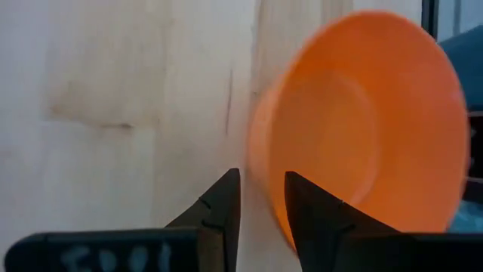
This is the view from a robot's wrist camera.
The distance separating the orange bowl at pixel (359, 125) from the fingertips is 8.4 cm.
